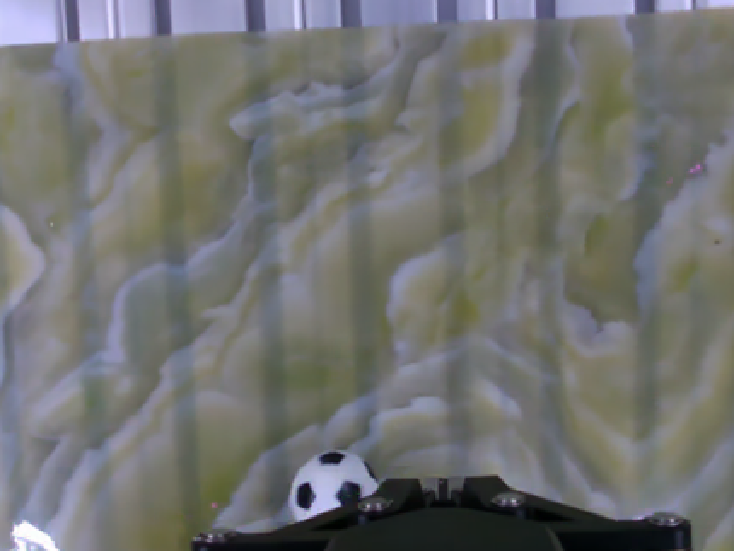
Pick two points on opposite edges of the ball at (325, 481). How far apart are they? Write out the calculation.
Actual size ≈ 3.4 cm
Edge pixels: (290, 494), (370, 467)
Size in the image = √((370 - 290)² + (494 - 467)²) = 84 px
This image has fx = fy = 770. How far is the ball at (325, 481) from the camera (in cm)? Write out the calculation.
Distance from the camera = focal length · actual size / size in the image = 770 · 3.4 / 84 = 31.2 cm
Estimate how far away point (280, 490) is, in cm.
34.0
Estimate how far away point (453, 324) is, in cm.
32.8
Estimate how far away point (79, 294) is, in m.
0.336
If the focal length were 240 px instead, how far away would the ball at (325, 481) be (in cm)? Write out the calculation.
Distance from the camera = focal length · actual size / size in the image = 240 · 3.4 / 84 = 9.7 cm
